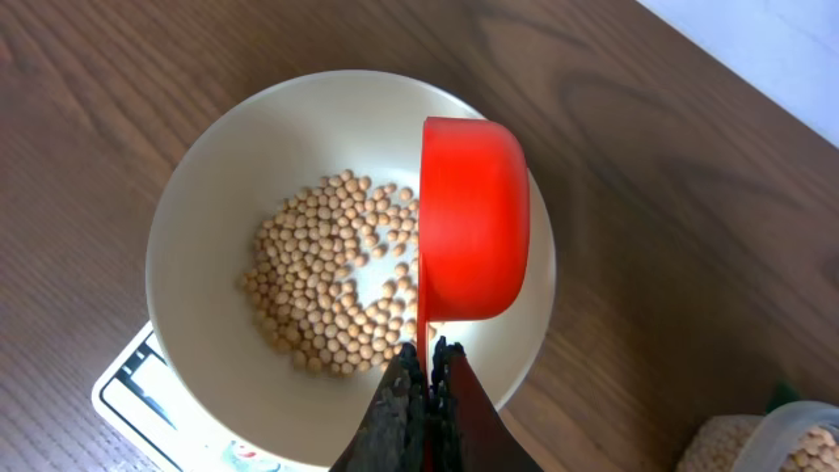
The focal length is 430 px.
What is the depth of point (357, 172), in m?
0.24
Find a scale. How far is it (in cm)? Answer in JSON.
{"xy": [144, 401], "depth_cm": 23.3}
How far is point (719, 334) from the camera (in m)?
0.29
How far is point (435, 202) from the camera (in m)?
0.10
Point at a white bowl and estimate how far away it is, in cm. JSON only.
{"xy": [333, 122], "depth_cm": 21.3}
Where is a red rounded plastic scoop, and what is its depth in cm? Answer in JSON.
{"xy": [473, 175], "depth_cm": 9.8}
